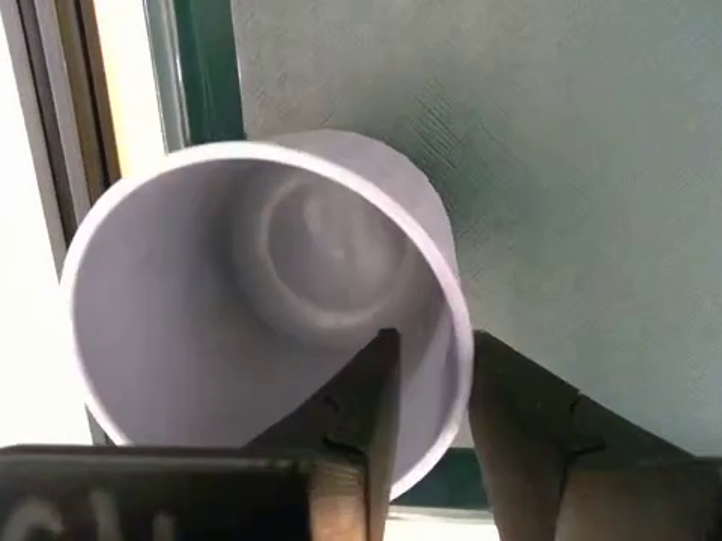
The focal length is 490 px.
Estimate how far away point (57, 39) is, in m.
0.162
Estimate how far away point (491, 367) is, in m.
0.087
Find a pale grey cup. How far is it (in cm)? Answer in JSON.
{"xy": [257, 253], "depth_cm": 17.6}
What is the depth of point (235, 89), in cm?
17.3
